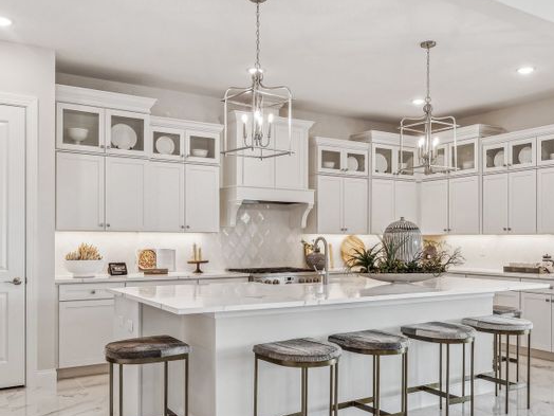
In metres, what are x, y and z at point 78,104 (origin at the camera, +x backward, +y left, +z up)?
(-5.29, 1.80, 0.94)

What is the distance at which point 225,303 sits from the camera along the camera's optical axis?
298cm

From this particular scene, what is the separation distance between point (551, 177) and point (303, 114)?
2963mm

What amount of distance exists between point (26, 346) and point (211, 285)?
1733 mm

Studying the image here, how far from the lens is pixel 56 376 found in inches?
189

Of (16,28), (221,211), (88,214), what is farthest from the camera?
(221,211)

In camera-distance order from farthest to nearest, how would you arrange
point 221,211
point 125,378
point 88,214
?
point 221,211 → point 88,214 → point 125,378

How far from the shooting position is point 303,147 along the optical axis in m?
6.63

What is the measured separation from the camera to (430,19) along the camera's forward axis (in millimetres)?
4106

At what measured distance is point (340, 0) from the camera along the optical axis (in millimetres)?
3844

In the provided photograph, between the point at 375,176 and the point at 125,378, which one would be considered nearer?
the point at 125,378

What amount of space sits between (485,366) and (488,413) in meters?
0.73

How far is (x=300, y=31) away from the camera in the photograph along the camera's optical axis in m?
4.41

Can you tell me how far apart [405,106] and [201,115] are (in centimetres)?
243

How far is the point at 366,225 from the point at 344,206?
411mm

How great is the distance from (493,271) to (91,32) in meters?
4.76

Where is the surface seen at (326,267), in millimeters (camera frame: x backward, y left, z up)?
(-4101, -361, -434)

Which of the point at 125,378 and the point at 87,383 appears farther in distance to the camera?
the point at 87,383

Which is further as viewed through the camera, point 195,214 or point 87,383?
point 195,214

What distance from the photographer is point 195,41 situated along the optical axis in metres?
4.70

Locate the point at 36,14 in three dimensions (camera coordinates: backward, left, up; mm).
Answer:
(-4147, 1693, 1360)

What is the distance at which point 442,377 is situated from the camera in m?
4.13

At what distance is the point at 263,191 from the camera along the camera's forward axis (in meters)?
6.27
